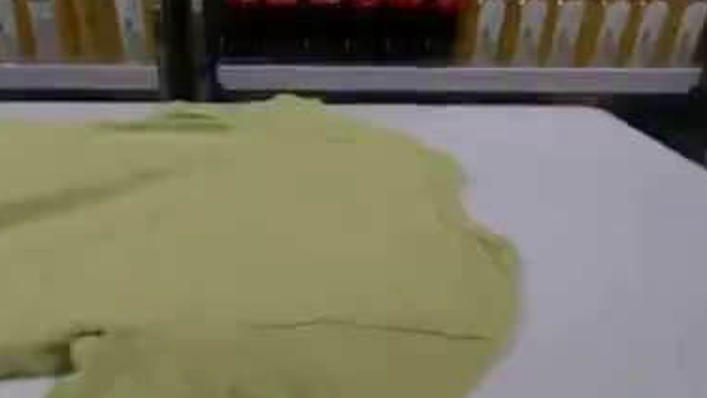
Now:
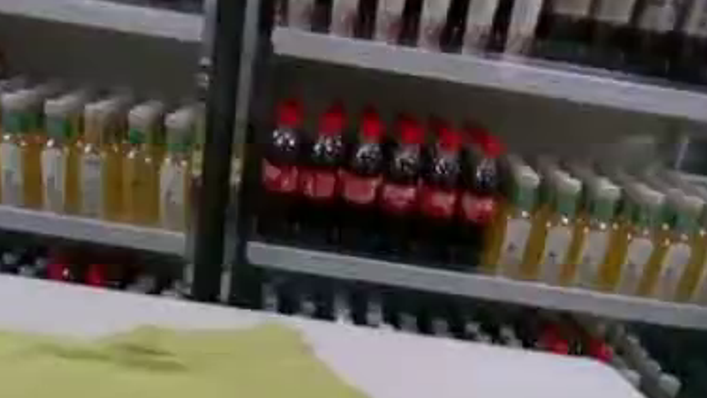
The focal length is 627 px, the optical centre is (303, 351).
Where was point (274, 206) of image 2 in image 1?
[239, 21]
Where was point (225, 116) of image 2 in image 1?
out of view
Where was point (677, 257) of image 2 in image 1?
[654, 17]
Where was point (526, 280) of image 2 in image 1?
[503, 65]
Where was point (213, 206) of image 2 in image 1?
[174, 33]
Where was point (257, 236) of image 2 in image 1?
[226, 58]
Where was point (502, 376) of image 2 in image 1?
[496, 129]
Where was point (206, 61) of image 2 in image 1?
out of view
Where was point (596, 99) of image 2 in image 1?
out of view
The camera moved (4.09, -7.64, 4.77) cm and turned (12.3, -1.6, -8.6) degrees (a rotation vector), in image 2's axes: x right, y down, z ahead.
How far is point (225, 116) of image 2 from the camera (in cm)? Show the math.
Match in image 1: out of view, so can't triangulate
Depth by eye ≈ 97.8 cm
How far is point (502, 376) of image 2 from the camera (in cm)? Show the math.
Match in image 1: (496, 129)
Lens distortion: small
Corrected for the turn = (496, 129) rotated by (-12.3, 1.6, 8.6) degrees = (526, 301)
Parallax in y = 301 - 376 = -75 px
Pixels from centre = 301 - 351 = -50 px
Depth = (focal length * move down - pixels from centre * move ahead) / parallax = (627 * (-7.64) - (-50) * 4.77) / (-75) = (-4790.28 - (-238.5)) / (-75) = -4551.78 / (-75) = 60.7 cm
